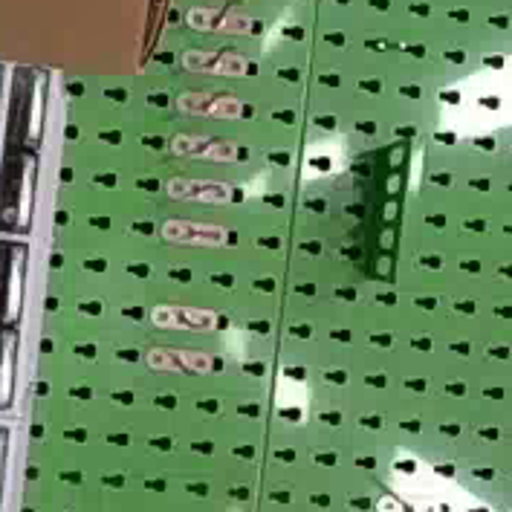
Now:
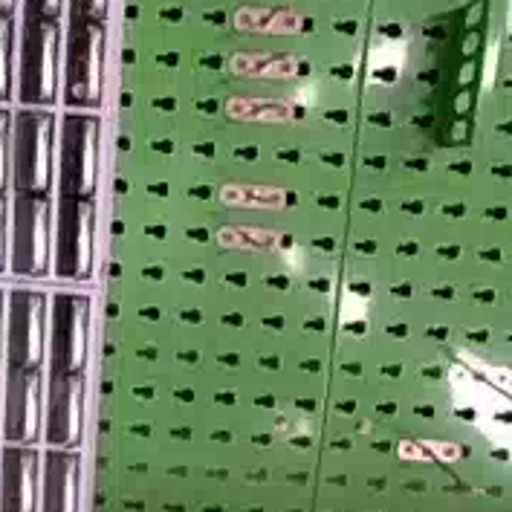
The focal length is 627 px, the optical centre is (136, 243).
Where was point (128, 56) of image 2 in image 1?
[66, 175]
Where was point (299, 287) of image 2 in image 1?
[228, 412]
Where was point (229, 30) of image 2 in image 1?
[167, 155]
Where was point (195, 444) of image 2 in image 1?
out of view
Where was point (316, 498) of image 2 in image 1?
out of view
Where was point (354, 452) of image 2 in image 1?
out of view
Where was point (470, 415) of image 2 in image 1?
out of view
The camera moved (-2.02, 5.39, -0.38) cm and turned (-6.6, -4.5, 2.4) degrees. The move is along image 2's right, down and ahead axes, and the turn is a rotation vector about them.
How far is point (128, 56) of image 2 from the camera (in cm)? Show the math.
Match in image 1: (66, 175)
Lens distortion: small
Without the rotation = (66, 175) rotated by (6.6, 4.5, -2.4) degrees = (110, 103)
Shift in y = 103 - 56 = 47 px
Pixels from centre = 103 - 243 = -140 px
Depth = (focal length * move down - pixels from centre * move ahead) / shift = (627 * 5.39 - (-140) * (-0.38)) / 47 = (3379.53 - 53.2) / 47 = 3326.33 / 47 = 70.8 cm
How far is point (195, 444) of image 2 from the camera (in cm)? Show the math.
Match in image 1: out of view, so can't triangulate
Depth ≈ 75.1 cm
